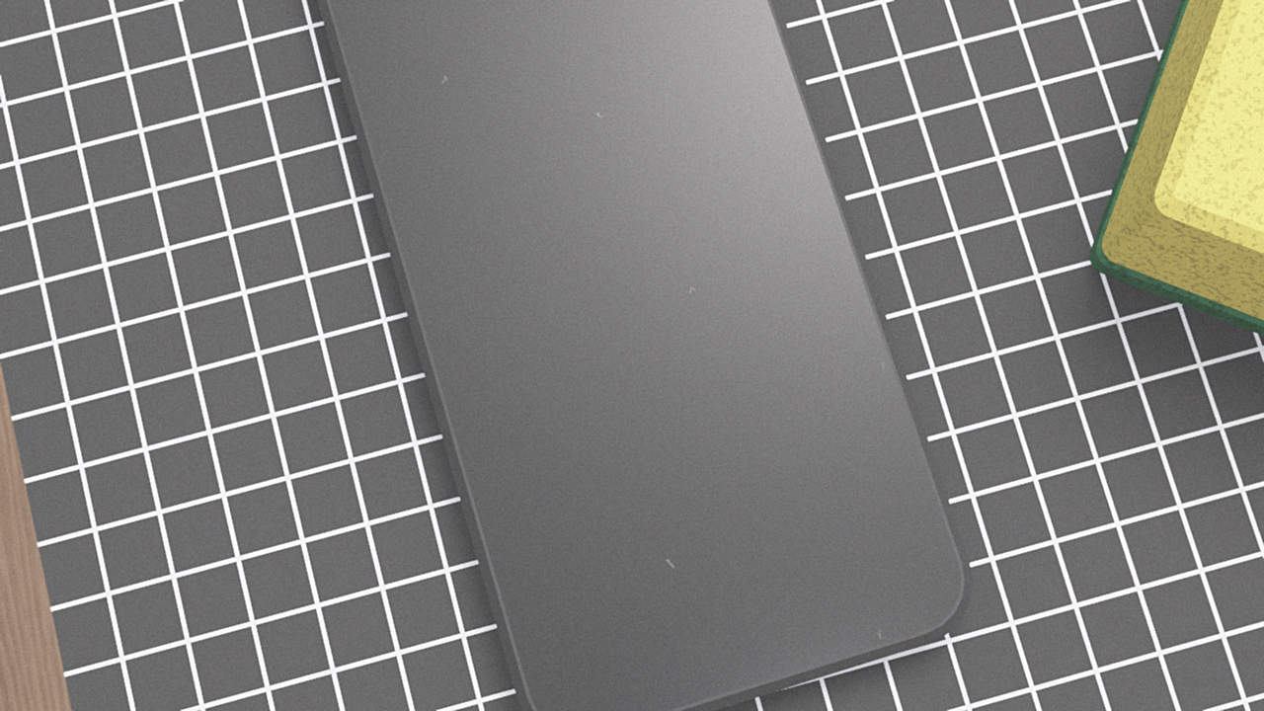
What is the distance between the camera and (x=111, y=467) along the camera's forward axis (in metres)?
0.25

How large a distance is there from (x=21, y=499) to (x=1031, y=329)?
3.125ft

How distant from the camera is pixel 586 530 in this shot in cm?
24.2

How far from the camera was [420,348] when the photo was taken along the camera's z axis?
0.813 feet

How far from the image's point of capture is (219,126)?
0.26 meters

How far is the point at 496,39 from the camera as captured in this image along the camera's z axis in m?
0.26

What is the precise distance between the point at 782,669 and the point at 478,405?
5.8cm

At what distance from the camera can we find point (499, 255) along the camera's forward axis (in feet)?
0.82

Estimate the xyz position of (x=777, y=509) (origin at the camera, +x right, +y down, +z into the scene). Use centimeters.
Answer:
(2.1, 2.2, 24.2)

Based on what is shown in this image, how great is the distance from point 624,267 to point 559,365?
0.058ft

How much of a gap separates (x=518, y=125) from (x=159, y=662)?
0.10 metres

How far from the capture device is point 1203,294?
248 millimetres

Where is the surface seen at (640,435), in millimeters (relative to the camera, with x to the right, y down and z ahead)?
(1, 12, 244)

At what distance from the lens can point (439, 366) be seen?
246 mm

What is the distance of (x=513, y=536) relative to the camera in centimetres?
24.1

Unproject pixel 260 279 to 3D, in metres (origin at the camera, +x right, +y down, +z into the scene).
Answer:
(-0.057, -0.012, 0.257)

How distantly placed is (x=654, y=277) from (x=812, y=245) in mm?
24

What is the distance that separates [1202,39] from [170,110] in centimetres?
15.5
